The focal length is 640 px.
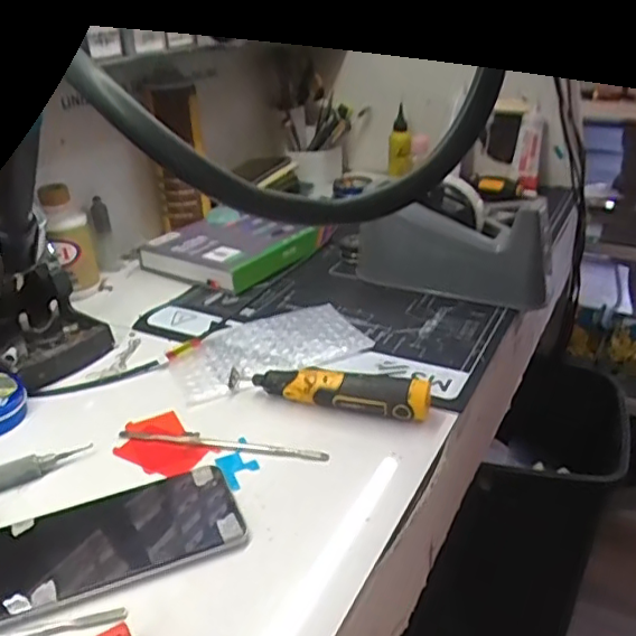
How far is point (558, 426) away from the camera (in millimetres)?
1200

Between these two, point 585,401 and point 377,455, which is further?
point 585,401

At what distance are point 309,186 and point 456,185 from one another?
0.44m

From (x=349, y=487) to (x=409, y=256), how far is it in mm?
414

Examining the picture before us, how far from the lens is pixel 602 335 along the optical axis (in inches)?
58.23

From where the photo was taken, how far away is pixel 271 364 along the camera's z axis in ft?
1.89

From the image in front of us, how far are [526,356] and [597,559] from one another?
0.80 metres

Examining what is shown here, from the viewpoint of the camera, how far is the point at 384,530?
0.40m

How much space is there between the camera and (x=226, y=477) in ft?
1.48

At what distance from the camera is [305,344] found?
1.971 ft

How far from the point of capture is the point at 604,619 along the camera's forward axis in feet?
3.95

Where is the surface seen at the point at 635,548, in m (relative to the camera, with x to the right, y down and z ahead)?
(0.663, 0.480, 1.344)

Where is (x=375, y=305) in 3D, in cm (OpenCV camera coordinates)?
(6.2, -1.4, 69.0)

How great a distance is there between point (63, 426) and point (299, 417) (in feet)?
0.61

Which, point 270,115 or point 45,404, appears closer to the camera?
point 45,404

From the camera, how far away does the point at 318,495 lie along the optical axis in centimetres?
43.2

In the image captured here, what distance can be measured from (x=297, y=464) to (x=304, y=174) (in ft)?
2.49

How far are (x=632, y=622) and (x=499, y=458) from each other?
0.42m

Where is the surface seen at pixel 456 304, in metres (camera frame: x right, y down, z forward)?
(0.145, -0.015, 0.676)

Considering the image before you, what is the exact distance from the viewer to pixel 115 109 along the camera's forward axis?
35.8 centimetres

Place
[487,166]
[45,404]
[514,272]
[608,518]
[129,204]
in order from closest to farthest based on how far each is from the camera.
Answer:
1. [45,404]
2. [514,272]
3. [129,204]
4. [487,166]
5. [608,518]

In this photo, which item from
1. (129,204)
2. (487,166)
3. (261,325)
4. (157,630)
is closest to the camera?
(157,630)

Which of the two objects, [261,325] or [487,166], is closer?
[261,325]
